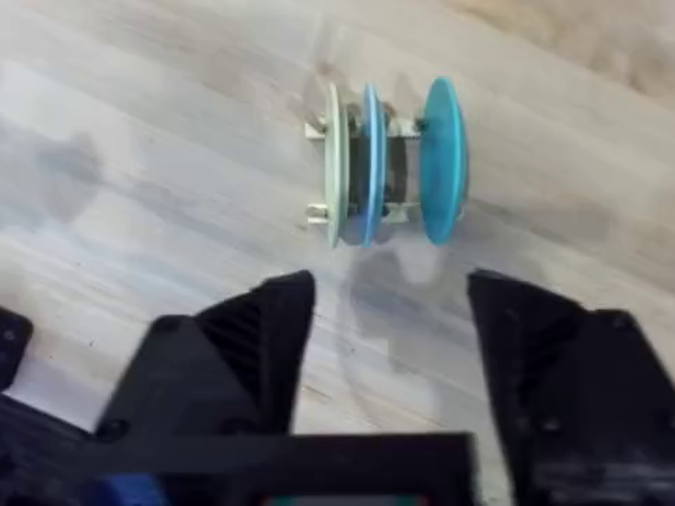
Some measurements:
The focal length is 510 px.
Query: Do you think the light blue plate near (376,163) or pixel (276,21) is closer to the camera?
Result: light blue plate near (376,163)
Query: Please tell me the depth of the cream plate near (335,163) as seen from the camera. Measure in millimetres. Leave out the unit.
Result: 319
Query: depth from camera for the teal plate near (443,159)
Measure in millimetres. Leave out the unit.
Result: 329
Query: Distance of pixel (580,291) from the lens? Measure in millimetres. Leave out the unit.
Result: 413
